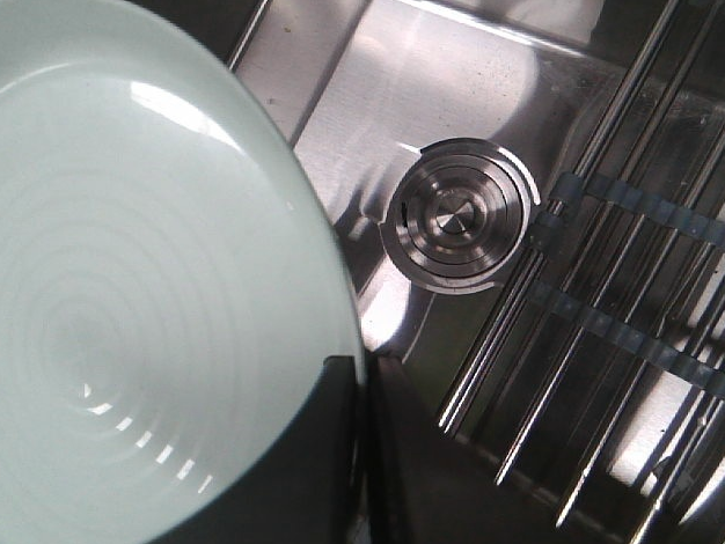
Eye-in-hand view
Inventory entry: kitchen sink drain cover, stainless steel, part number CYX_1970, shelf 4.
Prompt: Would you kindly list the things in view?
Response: Pale plate, metal sink, round drain, metal rod rack, dark gripper fingers

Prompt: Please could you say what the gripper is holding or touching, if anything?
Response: The gripper is holding the edge of a pale, round plate.

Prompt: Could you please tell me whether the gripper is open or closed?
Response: Closed, or nearly so

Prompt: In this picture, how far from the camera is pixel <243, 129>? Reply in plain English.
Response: Approximately 14.1 cm.

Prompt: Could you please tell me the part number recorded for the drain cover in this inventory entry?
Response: The part number recorded for the drain cover is CYX_1970.

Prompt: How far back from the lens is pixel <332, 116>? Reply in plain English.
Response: Somewhere near 49.9 cm.

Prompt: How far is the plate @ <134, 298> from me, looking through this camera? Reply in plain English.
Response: Maybe 15.2 cm.

